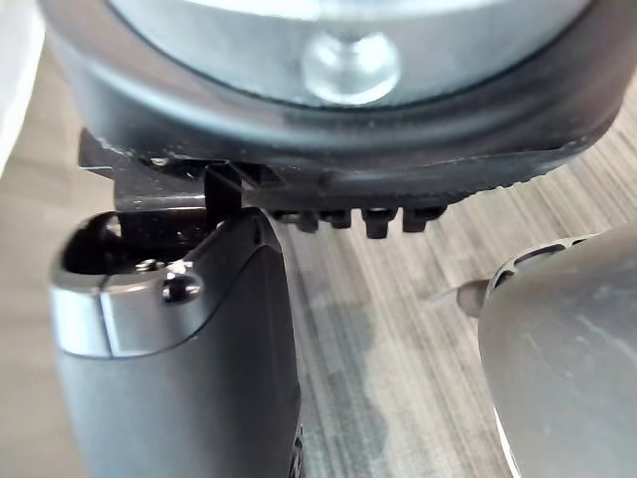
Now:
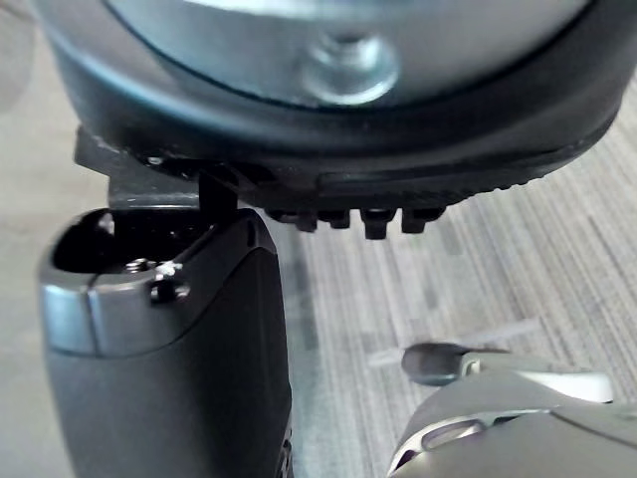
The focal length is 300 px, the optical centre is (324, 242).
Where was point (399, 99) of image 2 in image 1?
moved
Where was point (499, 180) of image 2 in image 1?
on the gripper
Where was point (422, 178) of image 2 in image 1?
on the gripper
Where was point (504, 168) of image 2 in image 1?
on the gripper
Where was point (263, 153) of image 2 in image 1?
on the gripper
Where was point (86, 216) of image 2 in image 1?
on the gripper
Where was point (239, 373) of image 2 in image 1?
on the gripper
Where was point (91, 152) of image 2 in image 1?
on the gripper
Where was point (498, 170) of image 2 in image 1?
on the gripper
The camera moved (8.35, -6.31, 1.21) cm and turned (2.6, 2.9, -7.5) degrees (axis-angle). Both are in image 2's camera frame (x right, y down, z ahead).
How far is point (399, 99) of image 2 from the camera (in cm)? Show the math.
Same point in image 1: it moved, so can't triangulate
Estimated depth ≈ 5.0 cm
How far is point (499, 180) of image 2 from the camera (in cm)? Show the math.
Same point in image 1: it moves with the camera, so can't triangulate
Estimated depth ≈ 6.9 cm
